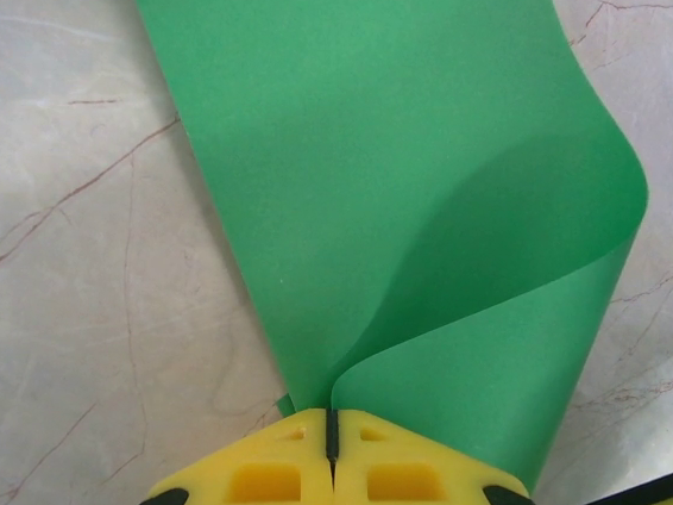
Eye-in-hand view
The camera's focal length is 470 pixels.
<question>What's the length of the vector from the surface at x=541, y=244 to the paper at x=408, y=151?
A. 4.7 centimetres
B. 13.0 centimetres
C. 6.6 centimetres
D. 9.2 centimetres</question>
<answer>A. 4.7 centimetres</answer>
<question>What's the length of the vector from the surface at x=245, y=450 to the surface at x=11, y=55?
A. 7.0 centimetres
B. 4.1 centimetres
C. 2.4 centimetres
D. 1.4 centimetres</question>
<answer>A. 7.0 centimetres</answer>
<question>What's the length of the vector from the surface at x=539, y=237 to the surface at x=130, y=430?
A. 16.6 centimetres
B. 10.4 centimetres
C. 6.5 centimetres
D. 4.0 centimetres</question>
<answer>B. 10.4 centimetres</answer>
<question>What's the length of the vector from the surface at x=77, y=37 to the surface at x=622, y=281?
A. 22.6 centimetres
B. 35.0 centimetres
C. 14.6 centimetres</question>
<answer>C. 14.6 centimetres</answer>
